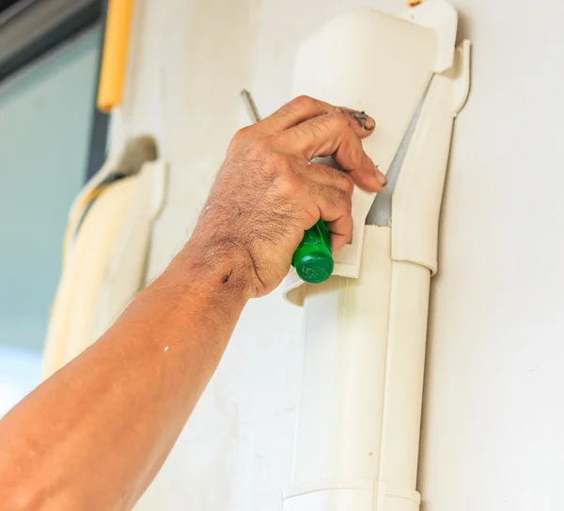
Q1. At what distance from the camera does the screwdriver @ 314,237 appear (inches)? Roughly is fine.
A1. 34

Q2. At what distance from the camera does point 369,240 appear (inches)? Roughly is fine.
A2. 35

Q3. At what distance from the camera does point 350,439 appear (inches)? Roughly is fine.
A3. 33

Q4. At what distance from the camera does point 263,253 appear (inches)? Roughly is fine.
A4. 33

Q5. At what distance from the camera does point 274,414 appear (inches)? Roughly is fine.
A5. 41

Q6. need distance point 350,439 to the screwdriver @ 314,237
Measure in inches. Roughly is fine.
A6. 7

